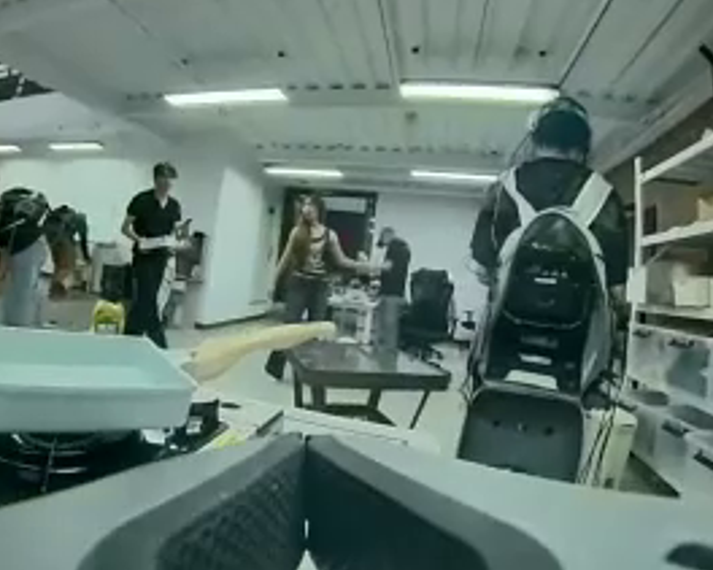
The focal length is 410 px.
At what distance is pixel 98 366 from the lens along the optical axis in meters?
0.350

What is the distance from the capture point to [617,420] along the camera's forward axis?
6.594 feet

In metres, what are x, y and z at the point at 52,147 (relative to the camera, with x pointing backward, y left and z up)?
(-4.009, 3.737, 1.659)

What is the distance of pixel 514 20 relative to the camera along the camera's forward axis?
2429mm

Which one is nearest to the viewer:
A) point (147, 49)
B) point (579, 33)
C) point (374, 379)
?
point (374, 379)

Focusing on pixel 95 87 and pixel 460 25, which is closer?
pixel 460 25

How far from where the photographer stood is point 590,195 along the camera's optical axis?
3.293 ft

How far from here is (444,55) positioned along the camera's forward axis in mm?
3016

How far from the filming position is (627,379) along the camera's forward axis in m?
2.415

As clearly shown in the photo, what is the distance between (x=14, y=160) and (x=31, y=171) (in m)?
0.360

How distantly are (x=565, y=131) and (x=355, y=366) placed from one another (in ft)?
3.651

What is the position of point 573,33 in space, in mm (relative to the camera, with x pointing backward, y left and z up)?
(-2467, -1609, 1731)

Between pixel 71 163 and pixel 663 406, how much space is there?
19.988ft

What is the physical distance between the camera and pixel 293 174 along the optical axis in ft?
16.610

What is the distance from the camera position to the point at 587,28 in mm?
2248

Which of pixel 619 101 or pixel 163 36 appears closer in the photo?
pixel 163 36

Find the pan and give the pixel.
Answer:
[49, 382]

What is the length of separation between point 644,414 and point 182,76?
4682 millimetres
